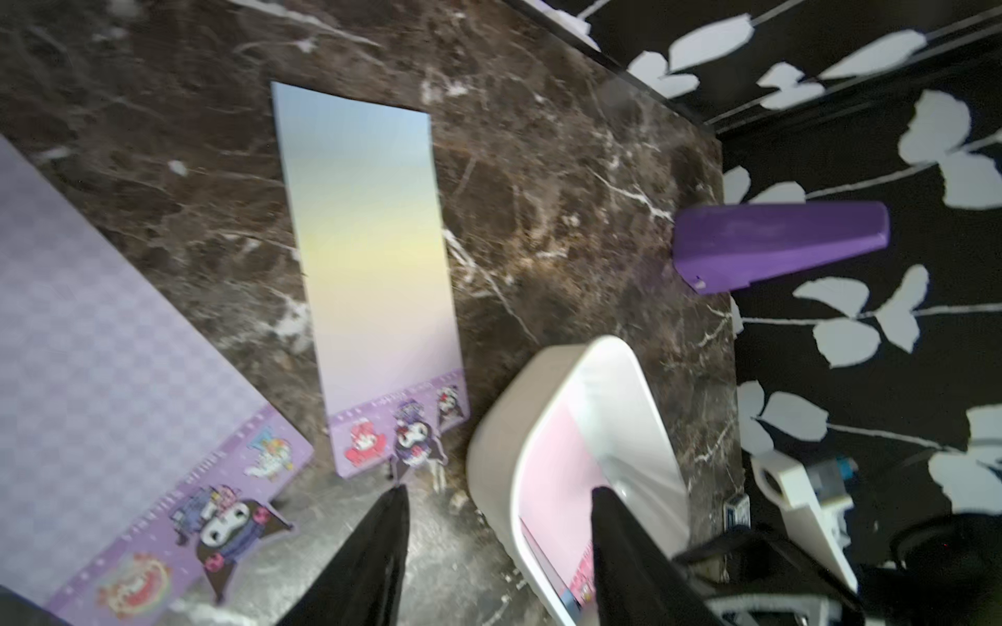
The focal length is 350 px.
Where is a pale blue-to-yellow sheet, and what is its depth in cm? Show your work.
Pixel: (369, 243)
Opposite edges: (303, 281), (447, 259)
Size in pixels = sqrt((447 - 303)**2 + (281 - 259)**2) = 146 px
Actual size ~ 9.3 cm
Distance from the camera = focal length * actual size / size in pixels = 350 * 9.3 / 146 = 22.3 cm
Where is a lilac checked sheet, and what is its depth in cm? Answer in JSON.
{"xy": [107, 352], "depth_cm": 14.6}
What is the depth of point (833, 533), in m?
0.246
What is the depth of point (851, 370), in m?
0.573
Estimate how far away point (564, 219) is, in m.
0.341
